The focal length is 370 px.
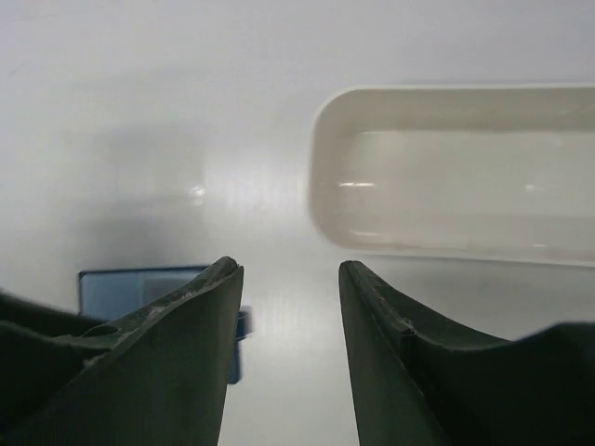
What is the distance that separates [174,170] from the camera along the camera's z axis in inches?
13.06

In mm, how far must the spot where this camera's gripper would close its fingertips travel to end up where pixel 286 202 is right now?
164

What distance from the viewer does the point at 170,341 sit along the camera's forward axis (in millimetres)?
69

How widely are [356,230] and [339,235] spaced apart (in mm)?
14

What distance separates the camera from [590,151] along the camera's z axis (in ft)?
0.851

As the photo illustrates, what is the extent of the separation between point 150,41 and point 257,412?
1.150 ft

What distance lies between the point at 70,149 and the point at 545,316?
1.442ft

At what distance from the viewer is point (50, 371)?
40 millimetres

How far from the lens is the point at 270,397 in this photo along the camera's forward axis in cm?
30.9

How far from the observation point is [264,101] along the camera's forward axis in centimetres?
31.6

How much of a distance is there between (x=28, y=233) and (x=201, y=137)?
8.17 inches

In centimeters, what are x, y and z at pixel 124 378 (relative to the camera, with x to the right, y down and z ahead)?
(-2.4, 2.2, 5.1)

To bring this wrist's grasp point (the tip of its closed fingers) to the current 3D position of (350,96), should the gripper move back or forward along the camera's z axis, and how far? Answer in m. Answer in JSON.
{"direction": "forward", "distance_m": 0.084}

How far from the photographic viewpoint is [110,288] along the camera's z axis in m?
0.338

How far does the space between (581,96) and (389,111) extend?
11.3 centimetres

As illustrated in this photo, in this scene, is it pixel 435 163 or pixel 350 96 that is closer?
pixel 350 96

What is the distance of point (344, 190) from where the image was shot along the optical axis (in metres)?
0.297

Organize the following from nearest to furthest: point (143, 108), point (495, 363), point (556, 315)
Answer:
1. point (495, 363)
2. point (556, 315)
3. point (143, 108)

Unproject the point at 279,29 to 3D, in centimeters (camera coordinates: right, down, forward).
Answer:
(-1.4, -16.6, 31.4)

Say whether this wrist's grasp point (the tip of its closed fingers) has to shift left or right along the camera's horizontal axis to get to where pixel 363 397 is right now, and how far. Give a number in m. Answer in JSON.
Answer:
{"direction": "right", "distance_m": 0.021}

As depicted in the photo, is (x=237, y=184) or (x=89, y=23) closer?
(x=237, y=184)

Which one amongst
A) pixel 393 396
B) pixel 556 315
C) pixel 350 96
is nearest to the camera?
pixel 393 396

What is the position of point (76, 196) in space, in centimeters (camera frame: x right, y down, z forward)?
(-21.3, -2.3, 35.3)

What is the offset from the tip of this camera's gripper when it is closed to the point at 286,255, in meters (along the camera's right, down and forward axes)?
(-0.005, 0.011, 0.159)

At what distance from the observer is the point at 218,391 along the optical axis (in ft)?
0.358

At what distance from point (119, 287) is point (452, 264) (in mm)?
291

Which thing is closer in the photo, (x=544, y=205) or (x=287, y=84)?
(x=544, y=205)
